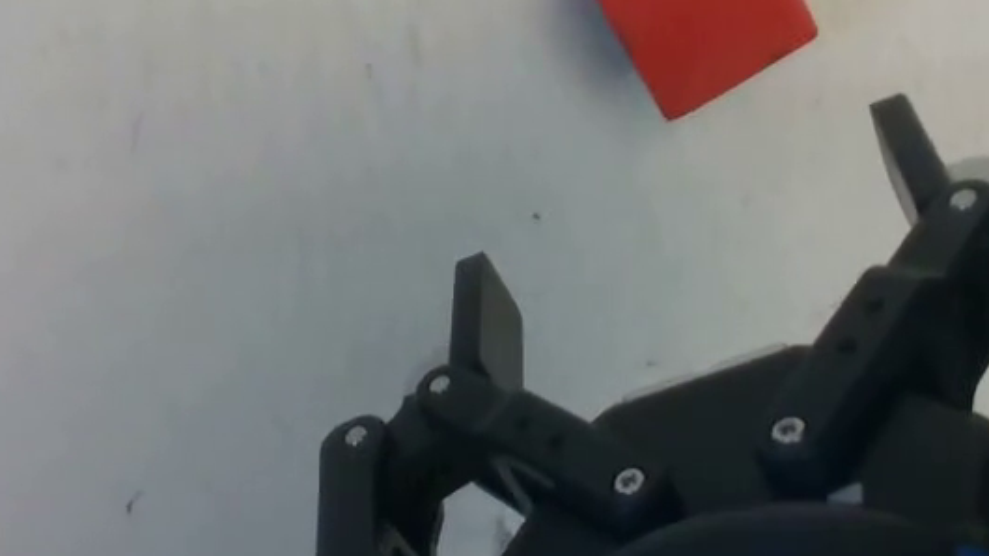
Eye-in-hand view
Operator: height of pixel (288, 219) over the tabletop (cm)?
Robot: 0.0 centimetres
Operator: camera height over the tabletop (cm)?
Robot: 35.8 centimetres
